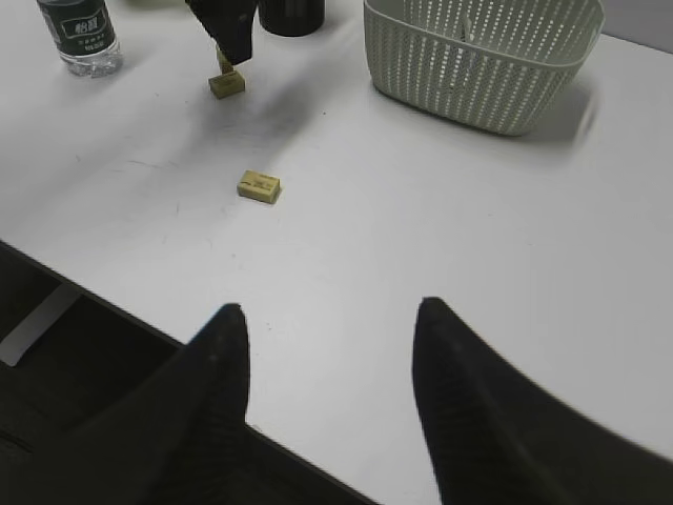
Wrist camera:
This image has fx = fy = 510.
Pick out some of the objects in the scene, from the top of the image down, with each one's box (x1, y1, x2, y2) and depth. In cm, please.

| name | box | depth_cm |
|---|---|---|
| gray plastic basket | [365, 0, 605, 136] | 43.8 |
| clear water bottle | [38, 0, 123, 78] | 49.6 |
| small yellow block | [217, 46, 234, 75] | 52.8 |
| small yellow block | [208, 70, 245, 100] | 51.5 |
| small yellow block | [238, 170, 281, 204] | 43.4 |

